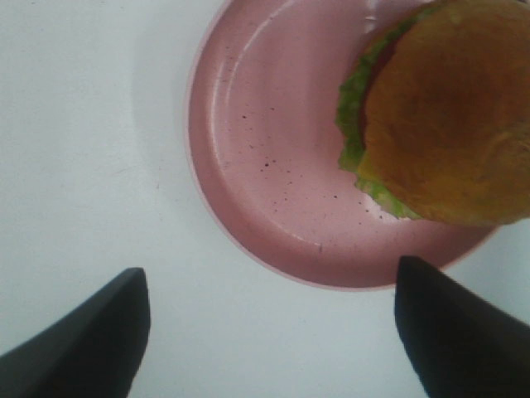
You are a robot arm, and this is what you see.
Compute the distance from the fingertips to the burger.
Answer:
about 11.4 centimeters
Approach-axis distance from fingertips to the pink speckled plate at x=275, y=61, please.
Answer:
about 16.4 centimeters
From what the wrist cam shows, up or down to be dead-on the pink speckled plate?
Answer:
up
